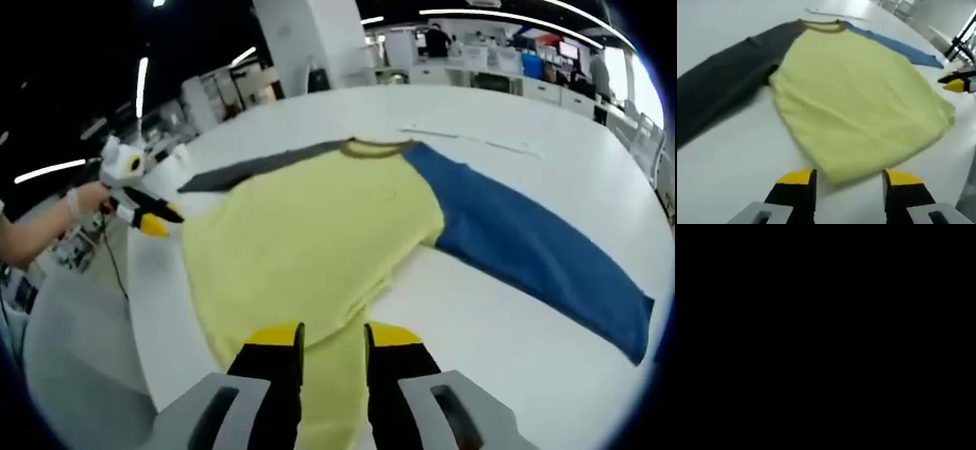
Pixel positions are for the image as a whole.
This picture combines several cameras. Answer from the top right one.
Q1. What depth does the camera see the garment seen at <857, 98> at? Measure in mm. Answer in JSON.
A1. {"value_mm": 214}

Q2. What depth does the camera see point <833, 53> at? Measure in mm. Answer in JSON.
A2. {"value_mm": 271}

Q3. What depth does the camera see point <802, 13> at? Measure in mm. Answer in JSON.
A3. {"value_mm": 374}

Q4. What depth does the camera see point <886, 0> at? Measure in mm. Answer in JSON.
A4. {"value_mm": 2556}

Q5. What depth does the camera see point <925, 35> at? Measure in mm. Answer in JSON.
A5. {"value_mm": 3621}

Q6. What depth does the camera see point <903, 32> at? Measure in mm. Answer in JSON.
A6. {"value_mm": 588}

